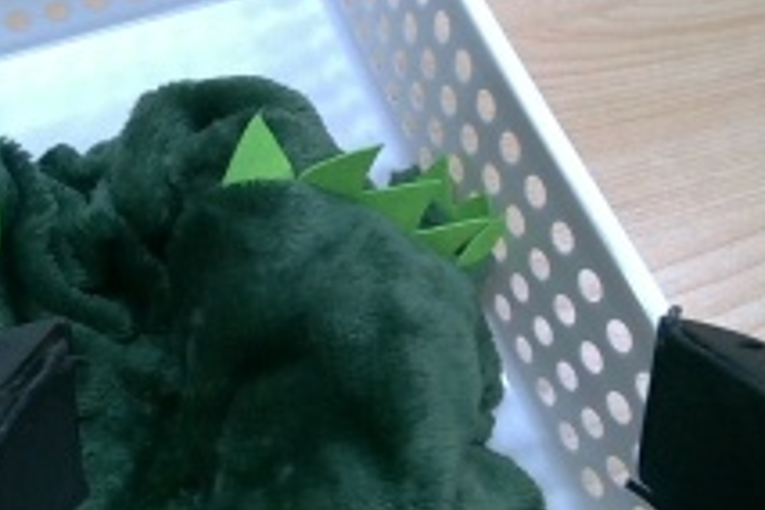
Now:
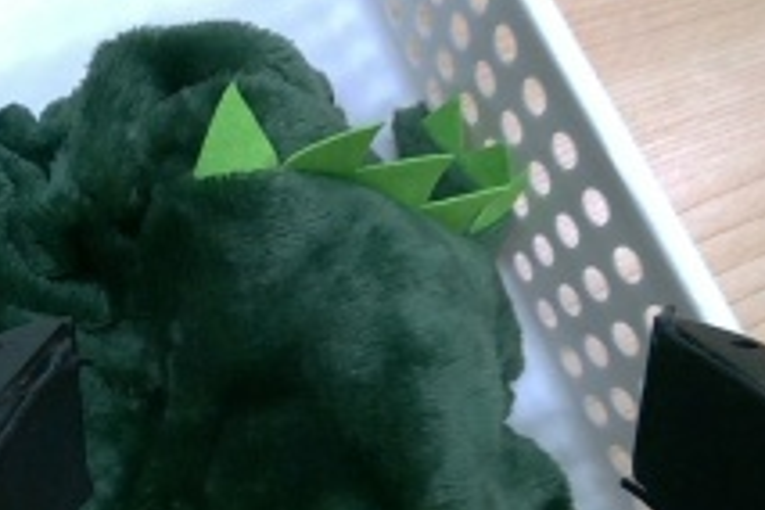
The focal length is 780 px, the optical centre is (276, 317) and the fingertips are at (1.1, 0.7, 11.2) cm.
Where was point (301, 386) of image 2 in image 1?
[307, 349]
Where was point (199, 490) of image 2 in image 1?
[209, 457]
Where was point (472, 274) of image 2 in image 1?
[456, 284]
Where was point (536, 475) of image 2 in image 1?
[513, 486]
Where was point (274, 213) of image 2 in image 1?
[289, 213]
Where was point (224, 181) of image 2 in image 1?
[248, 185]
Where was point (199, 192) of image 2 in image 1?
[225, 196]
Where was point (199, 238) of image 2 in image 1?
[224, 232]
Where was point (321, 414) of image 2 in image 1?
[323, 373]
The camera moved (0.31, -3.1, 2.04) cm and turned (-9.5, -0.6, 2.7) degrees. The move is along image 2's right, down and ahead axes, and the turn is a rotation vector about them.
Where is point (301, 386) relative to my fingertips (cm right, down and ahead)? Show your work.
Match in image 1: (307, 349)
Lens distortion: small
Corrected for the turn = (307, 349) rotated by (9.5, 0.6, -2.7) degrees = (314, 217)
Shift in y = 217 - 386 = -169 px
Pixels from centre = 217 - 317 = -100 px
Depth = (focal length * move down - pixels from centre * move ahead) / shift = (780 * (-3.1) - (-100) * 2.04) / (-169) = (-2418 - (-204)) / (-169) = -2214 / (-169) = 13.1 cm
Right of the camera = (x - centre x) * depth / focal length = (301 - 276) * 13.1 / 780 = 0.4 cm
Down from the camera = (y - centre y) * depth / focal length = (386 - 317) * 13.1 / 780 = 1.2 cm
Offset = (right, down, depth) - fingertips = (0.4, 1.2, 13.1) - (1.1, 0.7, 11.2) = (-0.7, 0.5, 1.9) cm
Would closing now pinch that exact spot? no
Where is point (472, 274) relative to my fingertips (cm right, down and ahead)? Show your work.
Match in image 1: (456, 284)
Lens distortion: small
Corrected for the turn = (456, 284) rotated by (9.5, 0.6, -2.7) degrees = (464, 143)
Shift in y = 143 - 274 = -131 px
Pixels from centre = 143 - 317 = -174 px
Depth = (focal length * move down - pixels from centre * move ahead) / shift = (780 * (-3.1) - (-174) * 2.04) / (-131) = (-2418 - (-354.96)) / (-131) = -2063.04 / (-131) = 15.7 cm
Right of the camera = (x - centre x) * depth / focal length = (472 - 276) * 15.7 / 780 = 3.9 cm
Down from the camera = (y - centre y) * depth / focal length = (274 - 317) * 15.7 / 780 = -0.9 cm
Offset = (right, down, depth) - fingertips = (3.9, -0.9, 15.7) - (1.1, 0.7, 11.2) = (2.8, -1.6, 4.5) cm
Would closing now pinch that exact spot? no
